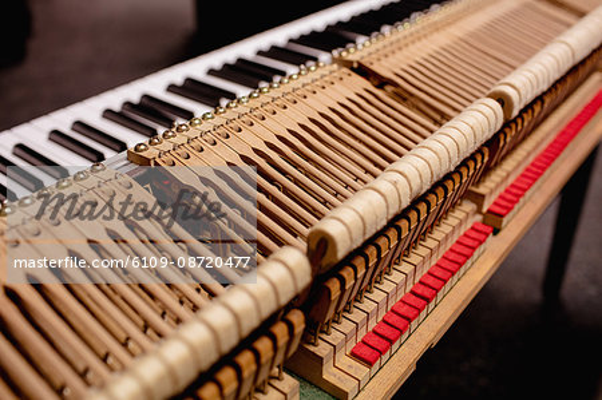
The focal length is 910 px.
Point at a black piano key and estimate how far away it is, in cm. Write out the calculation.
Location: (286, 55)
Endpoints: (258, 51), (316, 60)
Span in pixels = sqrt((316 - 258)^2 + (60 - 51)^2) = 59 px
Actual span: about 7.5 cm
Depth = focal length * actual span / span in pixels = 910 * 7.5 / 59 = 115.7 cm
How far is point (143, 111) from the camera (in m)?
1.038
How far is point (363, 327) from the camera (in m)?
0.850
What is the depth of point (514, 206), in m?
1.014
